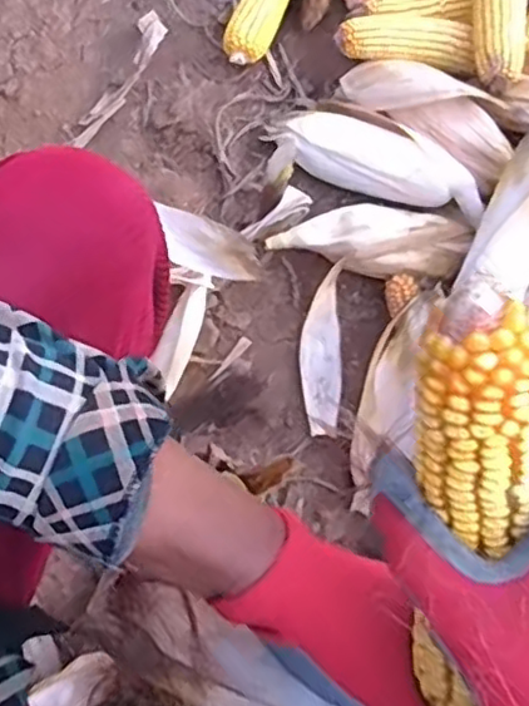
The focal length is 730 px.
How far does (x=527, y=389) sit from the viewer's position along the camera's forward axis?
9.97 inches

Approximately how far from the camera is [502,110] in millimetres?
791

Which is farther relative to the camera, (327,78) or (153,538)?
(327,78)

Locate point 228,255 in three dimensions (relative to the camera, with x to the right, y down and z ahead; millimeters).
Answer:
(-38, -103, 739)

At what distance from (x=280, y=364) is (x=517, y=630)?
21.56 inches

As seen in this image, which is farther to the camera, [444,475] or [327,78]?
[327,78]

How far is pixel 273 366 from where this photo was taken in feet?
2.612

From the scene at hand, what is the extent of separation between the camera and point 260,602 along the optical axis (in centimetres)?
35.2

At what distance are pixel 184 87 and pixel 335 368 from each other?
0.374 m

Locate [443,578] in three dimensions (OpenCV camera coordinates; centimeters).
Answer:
(5.9, 7.4, 26.9)

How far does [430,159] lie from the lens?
2.530 ft

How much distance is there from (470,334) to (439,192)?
0.552 meters

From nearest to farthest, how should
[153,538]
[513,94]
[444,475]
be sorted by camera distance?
[444,475]
[153,538]
[513,94]

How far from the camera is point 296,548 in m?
0.355

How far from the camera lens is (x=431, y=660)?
0.332m

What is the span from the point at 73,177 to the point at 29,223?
33 mm

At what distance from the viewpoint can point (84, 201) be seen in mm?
358

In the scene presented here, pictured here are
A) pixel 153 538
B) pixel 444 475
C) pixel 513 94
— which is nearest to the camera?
pixel 444 475

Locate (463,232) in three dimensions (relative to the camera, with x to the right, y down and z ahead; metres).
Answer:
(0.205, -0.129, 0.769)

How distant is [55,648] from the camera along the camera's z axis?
2.428ft

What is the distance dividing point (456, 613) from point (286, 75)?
0.729 m

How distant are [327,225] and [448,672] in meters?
0.508
